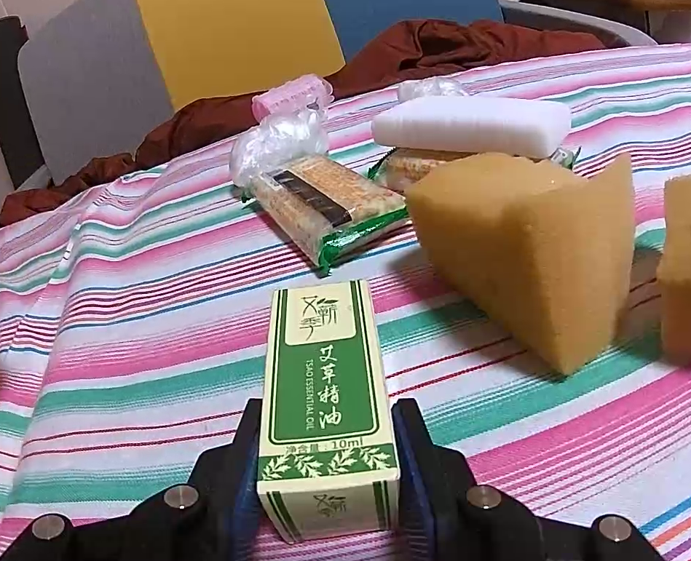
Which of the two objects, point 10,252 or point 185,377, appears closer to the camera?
point 185,377

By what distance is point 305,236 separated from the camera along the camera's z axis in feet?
0.67

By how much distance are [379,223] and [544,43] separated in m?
0.54

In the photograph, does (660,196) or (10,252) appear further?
(10,252)

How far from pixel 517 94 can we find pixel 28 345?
39.4 cm

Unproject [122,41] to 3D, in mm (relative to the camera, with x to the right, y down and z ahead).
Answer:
(-486, -534, 799)

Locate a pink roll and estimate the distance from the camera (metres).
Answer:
(293, 97), 0.369 metres

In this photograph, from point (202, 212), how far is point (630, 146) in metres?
0.28

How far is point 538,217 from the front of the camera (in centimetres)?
10.4

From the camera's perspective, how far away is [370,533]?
102 millimetres

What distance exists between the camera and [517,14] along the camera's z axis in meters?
0.77

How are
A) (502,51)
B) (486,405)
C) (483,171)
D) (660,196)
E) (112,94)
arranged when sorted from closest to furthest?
1. (486,405)
2. (483,171)
3. (660,196)
4. (502,51)
5. (112,94)

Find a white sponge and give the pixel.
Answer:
(472, 123)

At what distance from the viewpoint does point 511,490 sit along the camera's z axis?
101mm

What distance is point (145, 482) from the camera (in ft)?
0.42

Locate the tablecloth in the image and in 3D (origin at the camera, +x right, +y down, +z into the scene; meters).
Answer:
(559, 476), at (0.057, 0.051, 0.100)

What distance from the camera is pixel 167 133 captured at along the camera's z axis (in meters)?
0.44

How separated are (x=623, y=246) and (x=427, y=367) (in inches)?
2.97

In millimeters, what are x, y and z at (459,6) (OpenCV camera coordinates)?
(250, -596, 818)

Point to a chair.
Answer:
[231, 3]

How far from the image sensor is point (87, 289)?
0.24m
